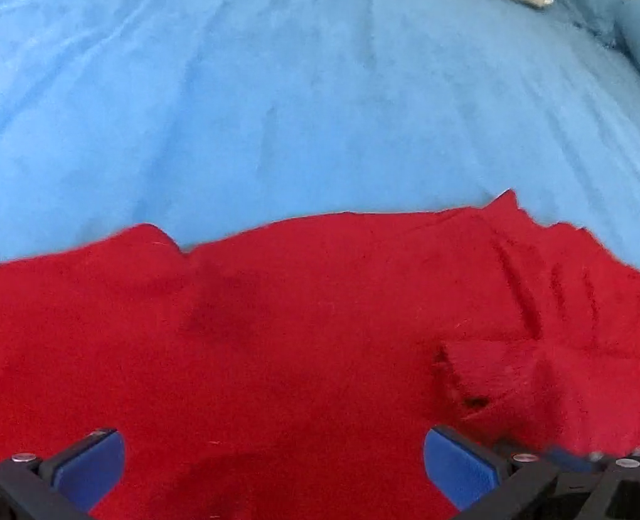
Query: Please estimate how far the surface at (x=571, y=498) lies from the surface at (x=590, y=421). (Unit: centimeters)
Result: 17.9
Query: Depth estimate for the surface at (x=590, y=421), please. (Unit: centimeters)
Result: 22.1
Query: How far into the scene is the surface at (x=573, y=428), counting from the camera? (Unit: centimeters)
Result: 21.5
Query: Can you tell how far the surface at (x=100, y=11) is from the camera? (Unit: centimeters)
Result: 40.8
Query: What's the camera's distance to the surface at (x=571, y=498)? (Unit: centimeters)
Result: 7.9
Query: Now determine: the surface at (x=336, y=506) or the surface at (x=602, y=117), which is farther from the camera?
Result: surface at (x=602, y=117)
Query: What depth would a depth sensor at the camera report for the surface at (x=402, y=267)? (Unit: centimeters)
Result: 25.9
